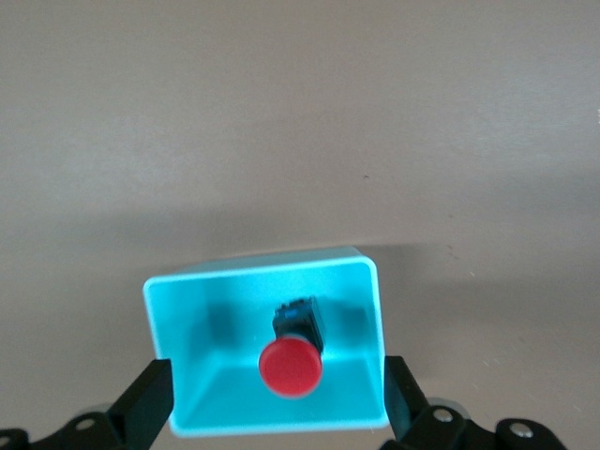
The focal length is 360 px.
**Question:** Distance of the spot at (241, 342) from the lens? (Unit: mm) No need to be exact. Number only.
**Answer:** 301

**Question:** Work out how far the spot at (523, 315) is from the camera's viewpoint. (Unit: mm) No need to be exact. Number only.
**Answer:** 275

**Question:** What's the z-distance of the spot at (43, 222) from the camera? (Unit: mm) No need to be exact. Number only.
**Answer:** 301

**Question:** Please determine how far apart the spot at (241, 342) and the spot at (43, 222) are. (Unit: mm) No need to be exact. Number only.
**Answer:** 193

**Question:** Distance of the spot at (556, 242) from the lens? (Unit: mm) No need to be exact. Number only.
**Answer:** 264

**Question:** How much distance separates the camera from the spot at (197, 15)? (Unit: mm) No need to be exact. Number only.
**Answer:** 263

**Question:** What distance separates the spot at (338, 159) from the camera? (Unit: mm) No need to be exact. Number only.
**Answer:** 270

